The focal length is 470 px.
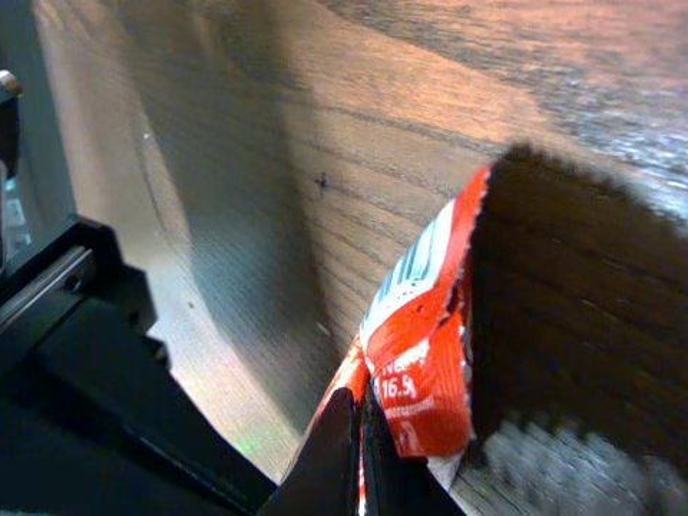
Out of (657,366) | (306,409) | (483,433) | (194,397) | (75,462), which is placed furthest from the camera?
(194,397)

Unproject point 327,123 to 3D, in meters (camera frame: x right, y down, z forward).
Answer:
(-0.003, -0.026, 0.089)

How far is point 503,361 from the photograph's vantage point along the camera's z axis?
6.8 cm

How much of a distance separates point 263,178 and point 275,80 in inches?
1.00

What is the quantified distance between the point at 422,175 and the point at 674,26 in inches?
1.44

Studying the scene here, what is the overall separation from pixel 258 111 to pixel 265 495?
9.1cm

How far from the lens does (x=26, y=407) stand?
0.11 metres

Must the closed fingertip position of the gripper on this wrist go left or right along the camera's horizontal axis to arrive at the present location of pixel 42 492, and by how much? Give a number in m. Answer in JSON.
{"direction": "left", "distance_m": 0.061}

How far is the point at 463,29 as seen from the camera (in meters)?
0.06

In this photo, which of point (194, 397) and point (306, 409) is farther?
point (194, 397)

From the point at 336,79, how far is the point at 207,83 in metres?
0.06

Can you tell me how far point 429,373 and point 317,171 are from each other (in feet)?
0.16

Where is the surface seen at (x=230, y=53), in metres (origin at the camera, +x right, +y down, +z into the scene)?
(-0.028, -0.050, 0.115)

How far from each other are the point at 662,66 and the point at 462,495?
74mm

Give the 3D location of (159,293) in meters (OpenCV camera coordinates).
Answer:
(-0.098, 0.019, 0.249)

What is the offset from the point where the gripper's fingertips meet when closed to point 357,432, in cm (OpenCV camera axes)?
(0.0, -0.7, -2.1)

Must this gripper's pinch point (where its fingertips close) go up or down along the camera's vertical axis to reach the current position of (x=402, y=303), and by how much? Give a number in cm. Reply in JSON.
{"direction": "up", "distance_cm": 2.8}

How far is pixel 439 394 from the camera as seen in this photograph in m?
0.06

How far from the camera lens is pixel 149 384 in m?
0.11

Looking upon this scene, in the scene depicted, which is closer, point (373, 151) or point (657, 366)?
point (657, 366)

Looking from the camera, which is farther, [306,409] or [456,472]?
[306,409]

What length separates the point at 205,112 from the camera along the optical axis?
0.450 feet

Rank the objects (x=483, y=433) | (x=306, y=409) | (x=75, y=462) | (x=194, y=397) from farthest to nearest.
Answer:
1. (x=194, y=397)
2. (x=306, y=409)
3. (x=75, y=462)
4. (x=483, y=433)

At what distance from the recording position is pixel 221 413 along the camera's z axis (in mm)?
206

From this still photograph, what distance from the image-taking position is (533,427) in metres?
0.07

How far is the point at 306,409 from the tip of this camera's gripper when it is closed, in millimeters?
38

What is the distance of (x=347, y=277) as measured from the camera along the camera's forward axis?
0.10 m
